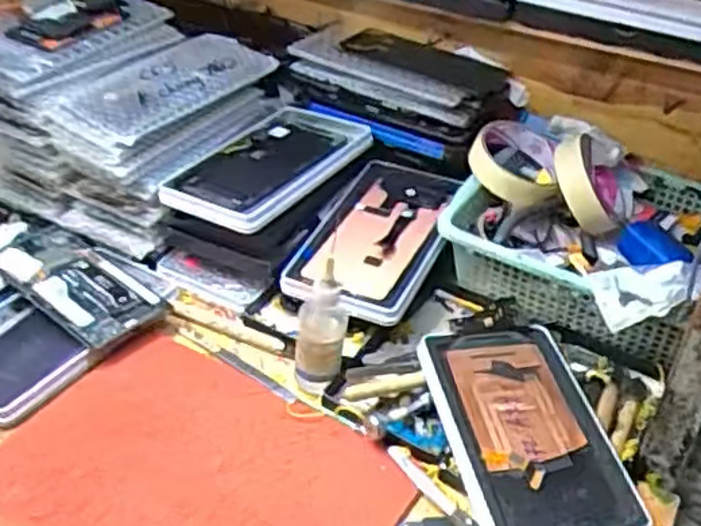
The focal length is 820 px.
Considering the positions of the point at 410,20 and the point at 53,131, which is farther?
the point at 410,20

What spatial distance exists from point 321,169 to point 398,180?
0.074 m

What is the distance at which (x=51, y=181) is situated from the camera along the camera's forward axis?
0.682 metres

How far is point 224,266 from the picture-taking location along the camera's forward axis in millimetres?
660

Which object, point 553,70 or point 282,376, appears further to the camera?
point 553,70

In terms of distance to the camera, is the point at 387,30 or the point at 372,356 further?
the point at 387,30

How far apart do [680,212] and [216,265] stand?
0.398 m

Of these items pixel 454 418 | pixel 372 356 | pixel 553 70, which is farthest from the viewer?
pixel 553 70

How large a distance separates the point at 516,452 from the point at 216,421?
0.201 meters

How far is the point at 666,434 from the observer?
1.775ft

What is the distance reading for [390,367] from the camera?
1.960 ft

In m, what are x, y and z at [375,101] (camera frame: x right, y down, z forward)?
(0.022, -0.142, 0.726)

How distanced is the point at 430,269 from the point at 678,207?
229 millimetres

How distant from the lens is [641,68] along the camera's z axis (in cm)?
65.8

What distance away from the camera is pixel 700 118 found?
2.231 feet

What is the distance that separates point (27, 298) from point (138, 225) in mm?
102

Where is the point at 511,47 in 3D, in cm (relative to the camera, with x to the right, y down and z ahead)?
(13.7, -18.3, 70.4)

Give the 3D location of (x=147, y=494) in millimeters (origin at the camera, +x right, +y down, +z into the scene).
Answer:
(-126, 144, 512)

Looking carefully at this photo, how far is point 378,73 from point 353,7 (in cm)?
8.1

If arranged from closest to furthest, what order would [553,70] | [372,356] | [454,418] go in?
[454,418] → [372,356] → [553,70]

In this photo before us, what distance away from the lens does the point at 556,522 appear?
48.9 centimetres

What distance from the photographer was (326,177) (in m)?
0.691

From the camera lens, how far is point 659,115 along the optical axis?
0.696 m
